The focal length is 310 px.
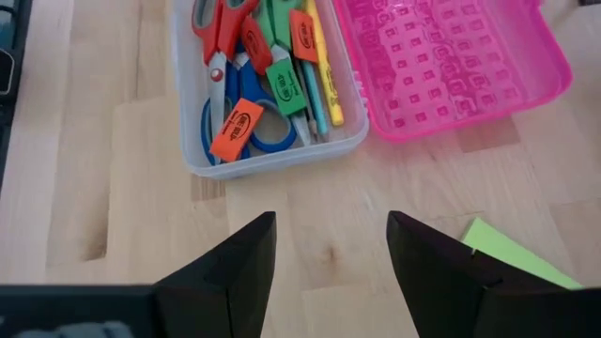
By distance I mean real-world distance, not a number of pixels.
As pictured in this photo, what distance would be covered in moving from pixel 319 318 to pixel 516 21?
263mm

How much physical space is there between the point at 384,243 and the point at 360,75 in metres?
0.139

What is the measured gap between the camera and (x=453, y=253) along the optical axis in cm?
7.2

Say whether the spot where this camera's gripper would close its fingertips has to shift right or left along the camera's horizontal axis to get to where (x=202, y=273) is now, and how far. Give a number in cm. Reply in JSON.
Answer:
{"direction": "left", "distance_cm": 3.1}

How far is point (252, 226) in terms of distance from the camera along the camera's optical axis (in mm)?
90

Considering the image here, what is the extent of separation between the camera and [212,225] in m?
0.227

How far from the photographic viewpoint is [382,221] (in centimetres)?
22.1

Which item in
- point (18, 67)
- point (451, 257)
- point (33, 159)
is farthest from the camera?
point (18, 67)

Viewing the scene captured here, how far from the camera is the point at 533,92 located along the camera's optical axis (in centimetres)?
21.7

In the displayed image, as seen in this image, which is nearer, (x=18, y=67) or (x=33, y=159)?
(x=33, y=159)

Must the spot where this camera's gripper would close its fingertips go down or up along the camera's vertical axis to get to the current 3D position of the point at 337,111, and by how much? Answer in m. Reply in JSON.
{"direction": "up", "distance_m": 0.066}

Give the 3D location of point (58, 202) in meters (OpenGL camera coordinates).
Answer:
(-0.193, -0.025, -0.240)

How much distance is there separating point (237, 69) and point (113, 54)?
12.7 centimetres

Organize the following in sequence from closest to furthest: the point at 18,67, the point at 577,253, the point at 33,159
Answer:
the point at 577,253
the point at 33,159
the point at 18,67

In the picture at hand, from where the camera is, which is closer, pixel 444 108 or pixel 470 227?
pixel 470 227

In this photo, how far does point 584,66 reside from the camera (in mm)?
251

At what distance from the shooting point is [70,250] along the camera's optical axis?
22.8cm

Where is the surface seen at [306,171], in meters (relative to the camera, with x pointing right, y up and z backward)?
(0.004, 0.000, -0.236)

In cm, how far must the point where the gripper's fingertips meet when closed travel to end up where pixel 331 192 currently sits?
12.1

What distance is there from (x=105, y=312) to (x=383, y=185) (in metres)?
0.212

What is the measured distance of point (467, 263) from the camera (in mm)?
67

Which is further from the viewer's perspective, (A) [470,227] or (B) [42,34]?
(B) [42,34]

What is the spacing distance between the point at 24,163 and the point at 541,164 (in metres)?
0.413

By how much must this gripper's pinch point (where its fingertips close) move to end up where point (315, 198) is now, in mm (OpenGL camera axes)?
(0, -2, -120)

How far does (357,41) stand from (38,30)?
1.018 feet

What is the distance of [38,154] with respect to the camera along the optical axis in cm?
25.5

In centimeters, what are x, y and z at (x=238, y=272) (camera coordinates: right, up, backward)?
(-1.3, -2.1, -6.3)
